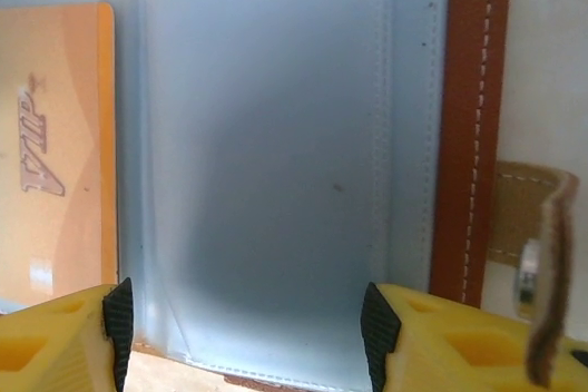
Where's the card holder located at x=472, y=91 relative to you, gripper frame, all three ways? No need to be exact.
5 cm right, then 4 cm up, then 2 cm forward.

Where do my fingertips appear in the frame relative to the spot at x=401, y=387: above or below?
Above.

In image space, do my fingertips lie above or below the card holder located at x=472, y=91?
Below.

